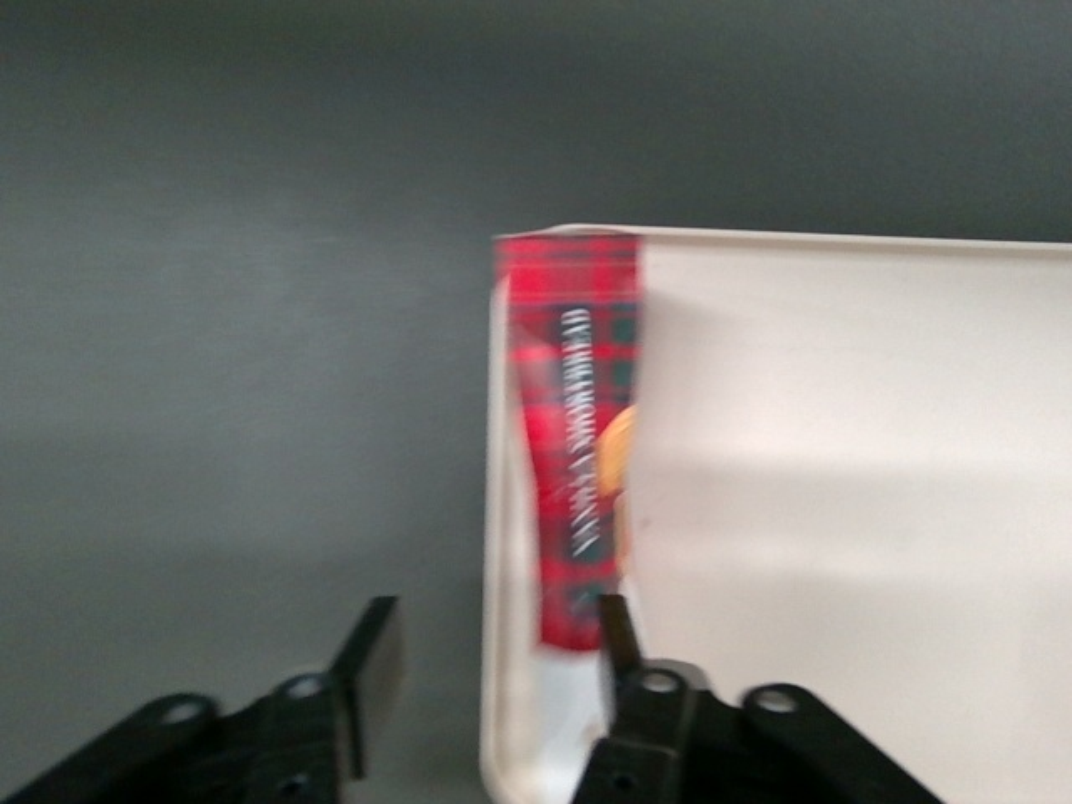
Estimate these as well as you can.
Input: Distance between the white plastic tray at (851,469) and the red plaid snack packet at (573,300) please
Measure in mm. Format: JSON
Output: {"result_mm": 179}
